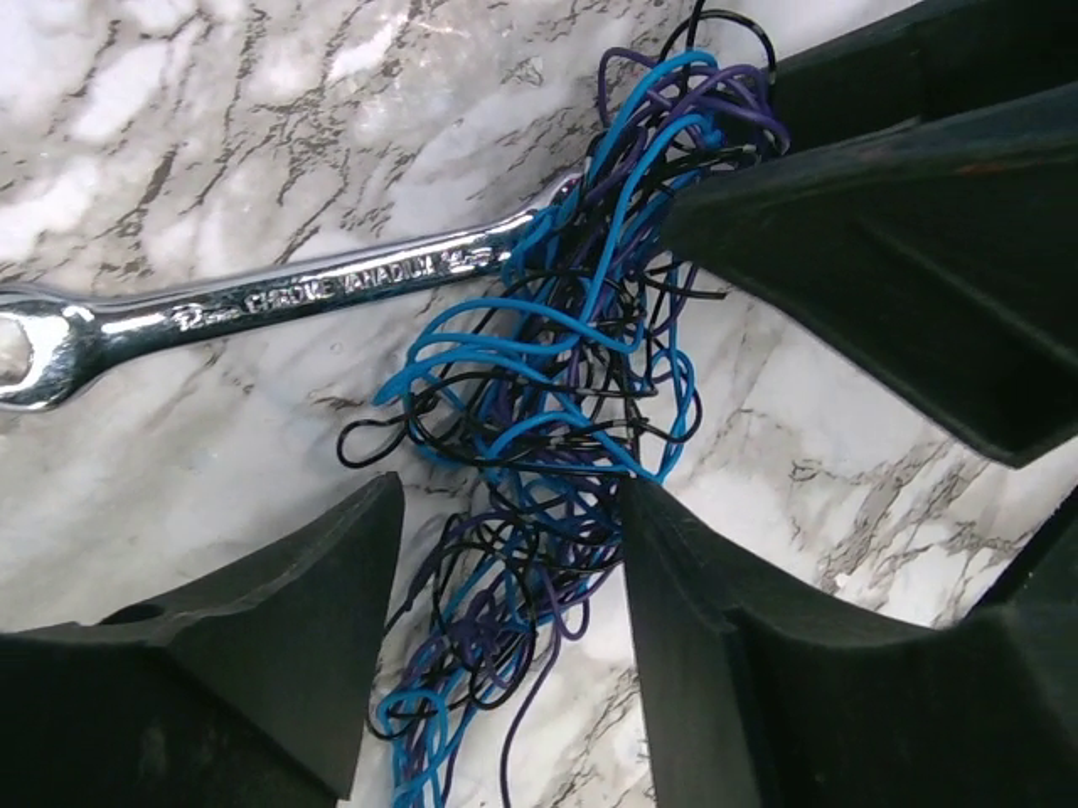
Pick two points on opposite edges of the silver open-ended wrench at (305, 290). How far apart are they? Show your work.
Physical size ≈ 10.2 cm
Edge pixels: (29, 346), (511, 250)
Size in pixels = √((511 − 29)² + (346 − 250)²) = 491 px
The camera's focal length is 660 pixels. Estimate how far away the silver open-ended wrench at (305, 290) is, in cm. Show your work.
Depth = focal length × physical size / size in pixels = 660 × 10.2 / 491 = 13.7 cm
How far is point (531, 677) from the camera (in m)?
0.194
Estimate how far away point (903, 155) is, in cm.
10.2
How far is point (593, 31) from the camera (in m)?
0.162
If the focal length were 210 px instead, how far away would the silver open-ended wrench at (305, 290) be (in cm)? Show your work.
Depth = focal length × physical size / size in pixels = 210 × 10.2 / 491 = 4.4 cm
